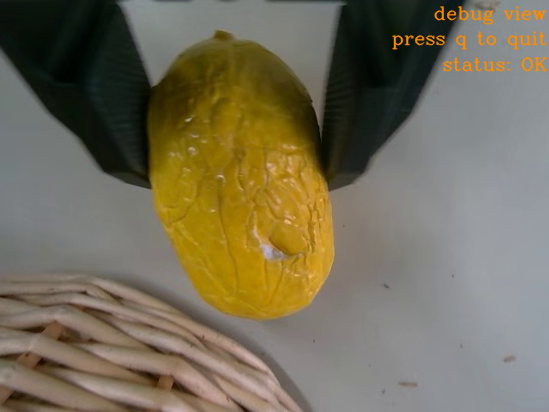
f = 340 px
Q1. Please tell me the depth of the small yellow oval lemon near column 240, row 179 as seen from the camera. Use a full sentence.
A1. The small yellow oval lemon near column 240, row 179 has a depth from the camera of 2.9 inches.

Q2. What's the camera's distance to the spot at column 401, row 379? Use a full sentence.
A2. The spot at column 401, row 379 appears at a camera distance of 5.3 inches.

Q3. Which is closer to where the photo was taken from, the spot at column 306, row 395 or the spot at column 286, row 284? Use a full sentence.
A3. Measured from the camera, the closer of the spot at column 306, row 395 and the spot at column 286, row 284 is the spot at column 286, row 284.

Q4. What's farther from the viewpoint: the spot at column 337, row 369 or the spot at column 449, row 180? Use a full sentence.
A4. For the spot at column 337, row 369 versus the spot at column 449, row 180, the deeper object is the spot at column 337, row 369.

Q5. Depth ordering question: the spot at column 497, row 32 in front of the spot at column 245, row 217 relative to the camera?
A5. nope

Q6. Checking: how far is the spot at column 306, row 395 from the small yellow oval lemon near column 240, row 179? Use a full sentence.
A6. distance from the spot at column 306, row 395 to the small yellow oval lemon near column 240, row 179 is roughly 4.5 inches

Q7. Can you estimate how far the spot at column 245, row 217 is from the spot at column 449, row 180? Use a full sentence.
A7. As the crow flies, the spot at column 449, row 180 to the spot at column 245, row 217 is 2.9 inches.

